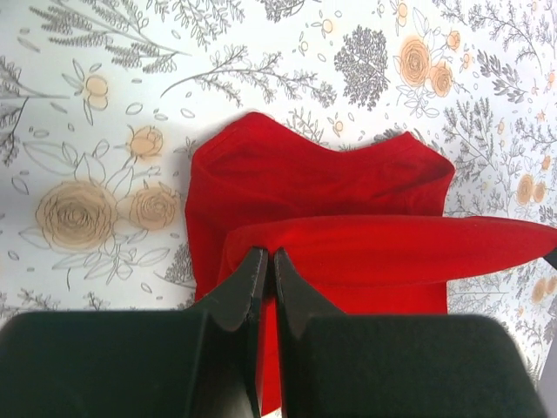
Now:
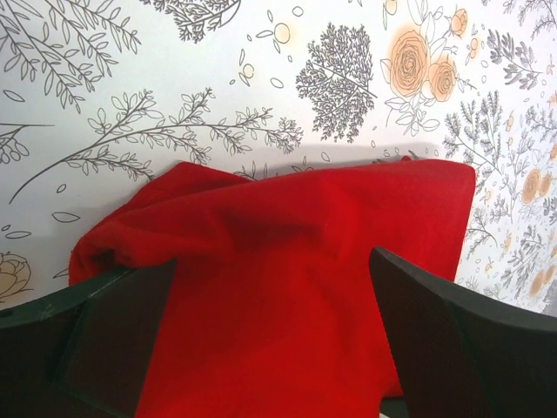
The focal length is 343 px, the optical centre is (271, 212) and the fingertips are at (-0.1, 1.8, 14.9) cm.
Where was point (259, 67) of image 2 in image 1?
[311, 45]
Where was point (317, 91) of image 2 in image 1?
[347, 69]
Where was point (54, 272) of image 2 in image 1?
[174, 148]
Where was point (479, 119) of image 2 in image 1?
[473, 118]
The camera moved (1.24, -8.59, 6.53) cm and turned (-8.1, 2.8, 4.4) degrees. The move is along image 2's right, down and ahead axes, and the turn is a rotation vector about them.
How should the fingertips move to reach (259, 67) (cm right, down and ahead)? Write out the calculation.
Same point in image 1: (311, 45)
Lens distortion: small
Corrected for the turn = (311, 45) rotated by (8.1, -2.8, -4.4) degrees = (281, -21)
Parallax in y = -21 - 67 = -88 px
Pixels from centre = -21 - 212 = -233 px
Depth = (focal length × move down - pixels from centre × move ahead) / parallax = (343 × (-8.59) - (-233) × 6.53) / (-88) = (-2946.37 - (-1521.49)) / (-88) = -1424.88 / (-88) = 16.2 cm
Right of the camera = (x - centre x) × depth / focal length = (259 - 271) × 16.2 / 343 = -0.6 cm
Down from the camera = (y - centre y) × depth / focal length = (67 - 212) × 16.2 / 343 = -6.8 cm
From the fingertips = (right, down, depth) - fingertips = (-0.6, -6.8, 16.2) - (-0.1, 1.8, 14.9) = (-0.5, -8.6, 1.3) cm
Is that point where the fingertips would close? no
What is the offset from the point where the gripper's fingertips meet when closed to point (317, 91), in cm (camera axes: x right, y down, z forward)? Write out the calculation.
Same point in image 1: (347, 69)
Lens distortion: small
Corrected for the turn = (347, 69) rotated by (8.1, -2.8, -4.4) degrees = (321, 4)
Parallax in y = 4 - 91 = -87 px
Pixels from centre = 4 - 212 = -208 px
Depth = (focal length × move down - pixels from centre × move ahead) / parallax = (343 × (-8.59) - (-208) × 6.53) / (-87) = (-2946.37 - (-1358.24)) / (-87) = -1588.13 / (-87) = 18.3 cm
Right of the camera = (x - centre x) × depth / focal length = (317 - 271) × 18.3 / 343 = 2.5 cm
Down from the camera = (y - centre y) × depth / focal length = (91 - 212) × 18.3 / 343 = -6.5 cm
From the fingertips = (right, down, depth) - fingertips = (2.5, -6.5, 18.3) - (-0.1, 1.8, 14.9) = (2.6, -8.3, 3.4) cm
Is that point where the fingertips would close? no
